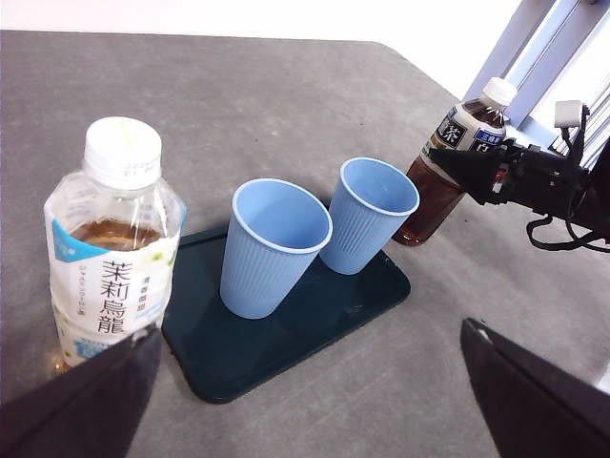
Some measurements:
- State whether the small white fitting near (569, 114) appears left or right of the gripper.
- From what I can see, right.
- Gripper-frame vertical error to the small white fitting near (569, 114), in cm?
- The gripper should go 2.9 cm up.
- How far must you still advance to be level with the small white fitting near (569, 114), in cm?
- Still 31.9 cm.
